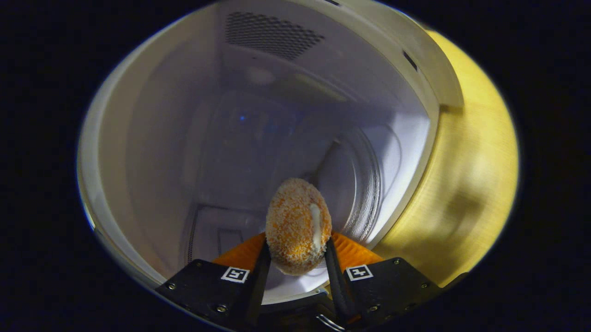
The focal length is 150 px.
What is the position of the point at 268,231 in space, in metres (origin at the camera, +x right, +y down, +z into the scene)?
(-0.022, 0.055, 0.106)

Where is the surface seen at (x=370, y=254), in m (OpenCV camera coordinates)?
(0.051, 0.067, 0.076)

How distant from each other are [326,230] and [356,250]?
1.18 inches

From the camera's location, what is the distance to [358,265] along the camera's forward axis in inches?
2.69

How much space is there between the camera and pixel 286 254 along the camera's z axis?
0.309 feet

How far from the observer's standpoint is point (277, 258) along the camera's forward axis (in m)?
0.097

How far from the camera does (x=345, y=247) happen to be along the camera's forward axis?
0.092 meters

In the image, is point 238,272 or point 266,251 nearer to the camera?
point 238,272

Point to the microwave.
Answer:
(221, 139)

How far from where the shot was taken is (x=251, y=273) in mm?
63

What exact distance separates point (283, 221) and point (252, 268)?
0.046m

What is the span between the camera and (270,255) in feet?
0.323

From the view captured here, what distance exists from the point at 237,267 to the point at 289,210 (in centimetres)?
6.0

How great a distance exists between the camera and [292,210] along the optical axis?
104mm

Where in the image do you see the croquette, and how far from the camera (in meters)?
(298, 226), 0.098 meters

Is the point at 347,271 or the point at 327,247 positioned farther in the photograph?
the point at 327,247

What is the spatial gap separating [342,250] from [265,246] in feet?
0.193

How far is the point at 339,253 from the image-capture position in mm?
85
